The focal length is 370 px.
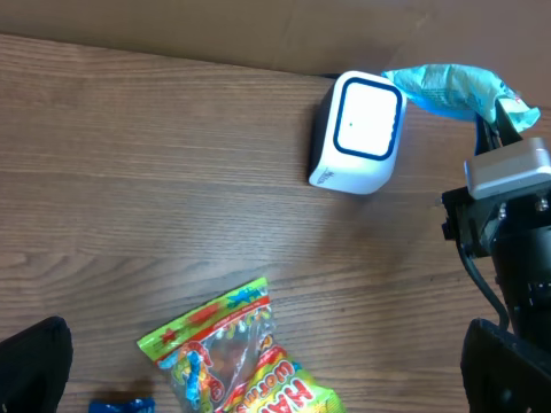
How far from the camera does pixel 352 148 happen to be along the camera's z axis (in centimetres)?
41.9

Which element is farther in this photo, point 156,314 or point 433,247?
point 433,247

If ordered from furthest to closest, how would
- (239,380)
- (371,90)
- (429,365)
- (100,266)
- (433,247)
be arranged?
(433,247) > (429,365) > (371,90) > (100,266) > (239,380)

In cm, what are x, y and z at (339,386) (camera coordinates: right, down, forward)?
(7.1, 20.1, 41.8)

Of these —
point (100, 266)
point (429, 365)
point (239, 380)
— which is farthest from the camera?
point (429, 365)

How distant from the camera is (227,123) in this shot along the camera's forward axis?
1.515ft

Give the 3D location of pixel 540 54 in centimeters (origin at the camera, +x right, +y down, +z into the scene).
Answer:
(33.4, -19.2, 47.9)

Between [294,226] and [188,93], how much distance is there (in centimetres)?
21.0

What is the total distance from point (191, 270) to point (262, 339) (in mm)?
107

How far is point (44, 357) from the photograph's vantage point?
7.6cm

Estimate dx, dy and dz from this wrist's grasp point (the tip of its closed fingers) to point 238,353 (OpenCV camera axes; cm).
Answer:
(-3.2, 11.1, 26.9)

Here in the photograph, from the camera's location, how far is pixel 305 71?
0.50 meters

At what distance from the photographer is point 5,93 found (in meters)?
0.40

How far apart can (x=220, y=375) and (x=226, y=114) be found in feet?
0.98

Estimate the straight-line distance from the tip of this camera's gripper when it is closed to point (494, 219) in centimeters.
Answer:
18.9

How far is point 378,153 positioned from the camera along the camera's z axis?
42.5 cm

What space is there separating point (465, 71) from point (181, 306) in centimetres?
34.3

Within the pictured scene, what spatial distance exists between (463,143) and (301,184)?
0.844ft

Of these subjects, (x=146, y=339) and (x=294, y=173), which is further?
(x=294, y=173)

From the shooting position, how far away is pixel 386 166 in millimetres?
427

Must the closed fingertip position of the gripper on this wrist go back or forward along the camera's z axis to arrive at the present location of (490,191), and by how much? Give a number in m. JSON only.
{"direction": "forward", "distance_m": 0.123}

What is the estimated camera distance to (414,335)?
0.45m

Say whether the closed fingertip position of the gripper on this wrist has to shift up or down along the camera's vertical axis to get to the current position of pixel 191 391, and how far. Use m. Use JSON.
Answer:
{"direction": "down", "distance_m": 0.146}

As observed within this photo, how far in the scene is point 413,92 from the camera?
339mm

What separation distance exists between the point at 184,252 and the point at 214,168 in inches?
4.19

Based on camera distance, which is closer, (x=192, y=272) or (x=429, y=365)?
(x=192, y=272)

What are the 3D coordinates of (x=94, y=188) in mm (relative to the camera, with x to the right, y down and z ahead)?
(-200, -20, 404)
